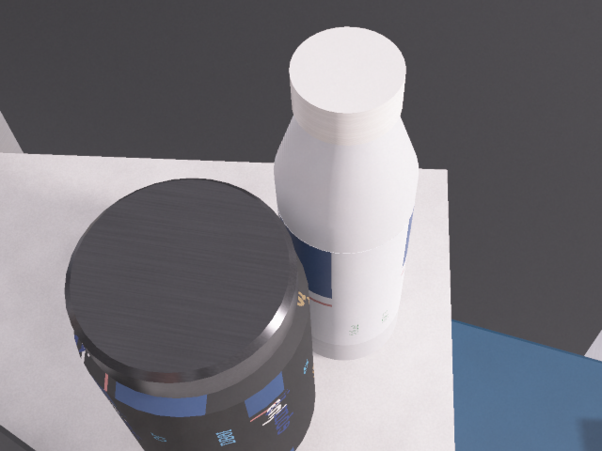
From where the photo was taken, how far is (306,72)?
0.668 feet

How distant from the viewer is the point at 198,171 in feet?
1.193

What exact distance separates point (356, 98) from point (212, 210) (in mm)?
56

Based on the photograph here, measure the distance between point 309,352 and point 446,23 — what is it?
0.410m

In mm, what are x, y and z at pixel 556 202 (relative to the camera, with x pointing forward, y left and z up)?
(729, -235, 21)

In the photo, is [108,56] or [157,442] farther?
[108,56]

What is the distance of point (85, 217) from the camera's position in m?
0.352

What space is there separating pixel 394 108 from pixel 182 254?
70 mm

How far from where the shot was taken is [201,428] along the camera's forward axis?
224mm

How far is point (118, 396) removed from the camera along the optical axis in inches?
8.57

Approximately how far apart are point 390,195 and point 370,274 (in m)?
0.038

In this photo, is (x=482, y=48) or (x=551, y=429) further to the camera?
(x=482, y=48)

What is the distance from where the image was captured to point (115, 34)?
2.418 ft

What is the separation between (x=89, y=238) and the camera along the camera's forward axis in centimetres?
22.3

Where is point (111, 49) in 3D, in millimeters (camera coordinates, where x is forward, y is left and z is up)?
(758, 182, 169)

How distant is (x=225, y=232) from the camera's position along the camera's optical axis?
0.729ft

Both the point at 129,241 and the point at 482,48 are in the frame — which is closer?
the point at 129,241

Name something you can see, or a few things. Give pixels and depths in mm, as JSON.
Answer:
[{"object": "bottle", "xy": [348, 186], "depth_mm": 219}]
